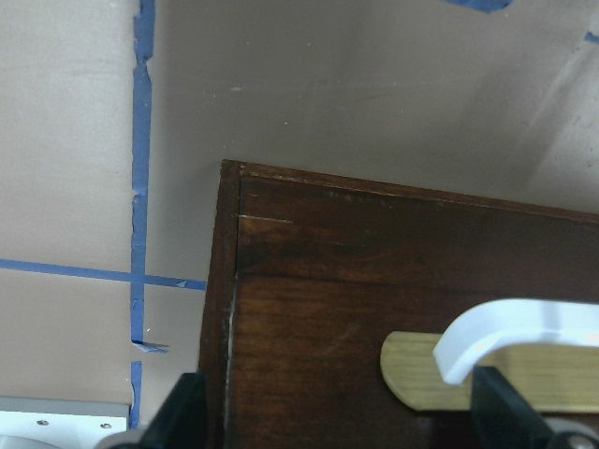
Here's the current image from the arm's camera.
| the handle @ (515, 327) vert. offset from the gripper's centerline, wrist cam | Up: 1.7 centimetres |
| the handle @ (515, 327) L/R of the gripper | Right |
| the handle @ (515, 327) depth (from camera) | 16.8 centimetres |
